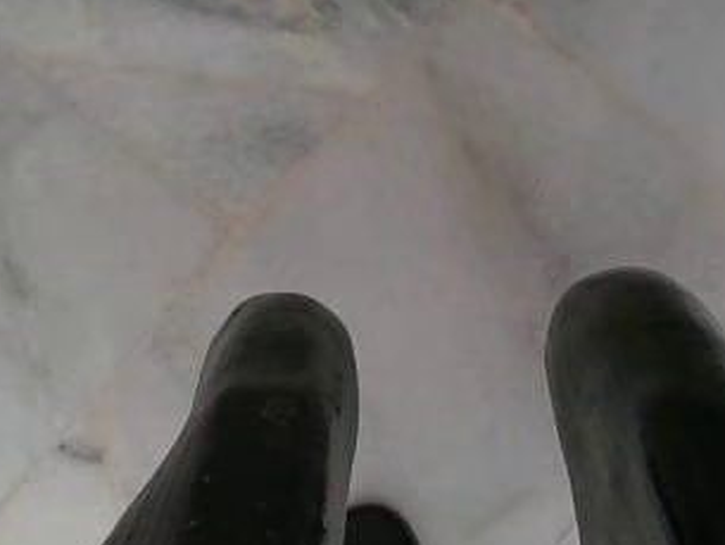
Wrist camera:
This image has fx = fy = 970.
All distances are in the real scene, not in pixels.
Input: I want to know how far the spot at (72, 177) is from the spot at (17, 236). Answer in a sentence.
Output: A string stretched from the spot at (72, 177) to the spot at (17, 236) would measure 56 millimetres.
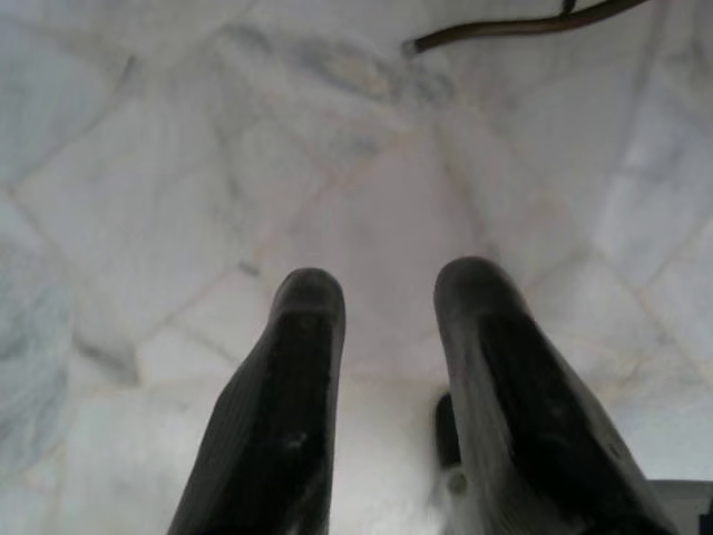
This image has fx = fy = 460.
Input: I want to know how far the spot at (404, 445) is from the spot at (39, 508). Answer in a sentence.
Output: A string stretched from the spot at (404, 445) to the spot at (39, 508) would measure 532 millimetres.
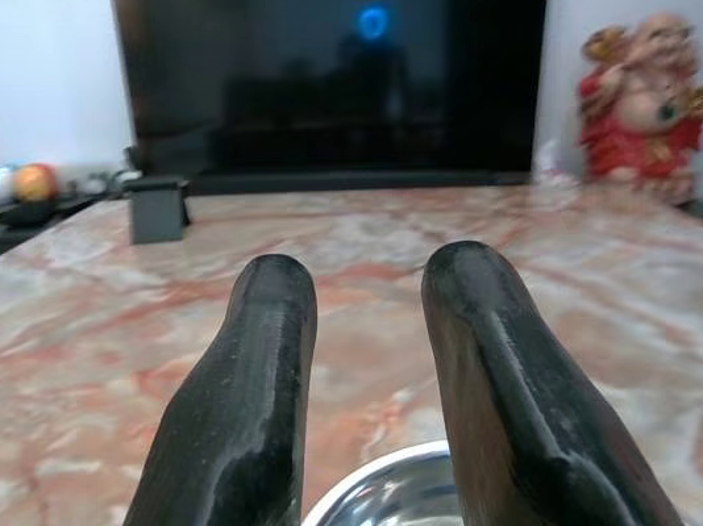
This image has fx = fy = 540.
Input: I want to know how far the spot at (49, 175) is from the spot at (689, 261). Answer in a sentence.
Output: A string stretched from the spot at (49, 175) to the spot at (689, 261) would measure 1645 millimetres.
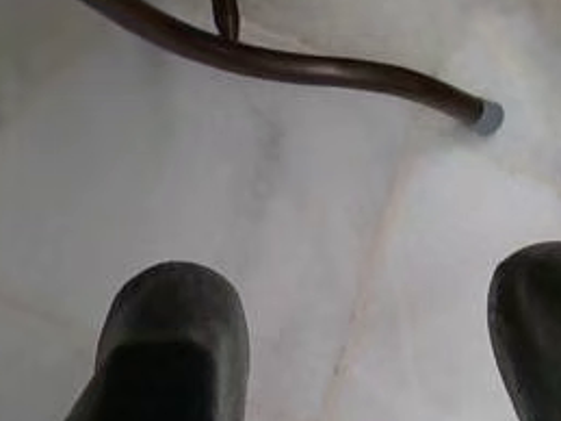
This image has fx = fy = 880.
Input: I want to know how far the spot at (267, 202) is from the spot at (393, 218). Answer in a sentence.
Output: A string stretched from the spot at (267, 202) to the spot at (393, 218) would measure 102 millimetres.
